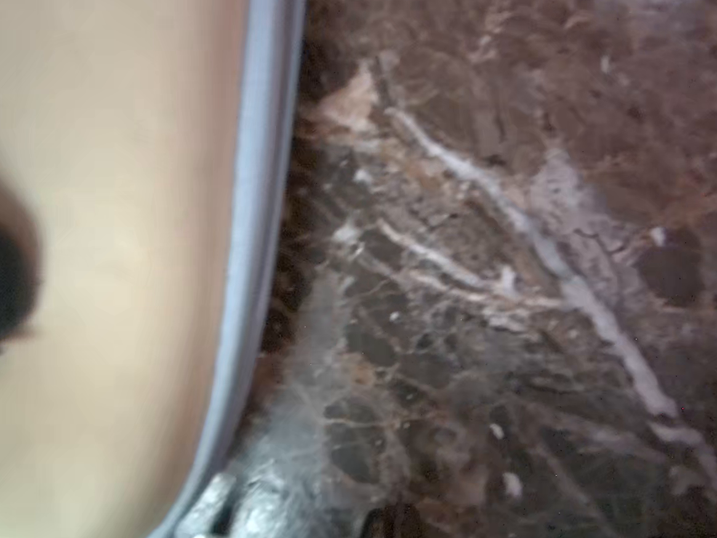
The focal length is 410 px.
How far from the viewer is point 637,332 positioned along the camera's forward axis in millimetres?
94

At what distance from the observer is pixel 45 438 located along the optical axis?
7.2 centimetres

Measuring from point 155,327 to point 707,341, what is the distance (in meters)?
0.119

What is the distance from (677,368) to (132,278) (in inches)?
4.62

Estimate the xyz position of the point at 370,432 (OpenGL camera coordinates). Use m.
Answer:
(0.003, -0.037, -0.098)

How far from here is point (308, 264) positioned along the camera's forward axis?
10.2 cm

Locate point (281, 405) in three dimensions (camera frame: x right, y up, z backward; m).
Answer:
(-0.018, -0.031, -0.100)

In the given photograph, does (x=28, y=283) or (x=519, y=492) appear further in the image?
(x=519, y=492)

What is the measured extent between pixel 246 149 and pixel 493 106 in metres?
0.061

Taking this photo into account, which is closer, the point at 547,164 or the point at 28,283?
the point at 28,283

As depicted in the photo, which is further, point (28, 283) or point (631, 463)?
point (631, 463)

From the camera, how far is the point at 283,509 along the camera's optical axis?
99 millimetres

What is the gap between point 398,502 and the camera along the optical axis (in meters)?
0.096

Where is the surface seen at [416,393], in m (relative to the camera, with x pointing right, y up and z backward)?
(0.014, -0.028, -0.098)

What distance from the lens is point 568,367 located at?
9.5 cm

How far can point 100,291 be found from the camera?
2.81 inches

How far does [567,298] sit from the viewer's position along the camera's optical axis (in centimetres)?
9.6

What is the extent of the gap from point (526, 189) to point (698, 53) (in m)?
0.052

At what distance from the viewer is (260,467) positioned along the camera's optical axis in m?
0.100
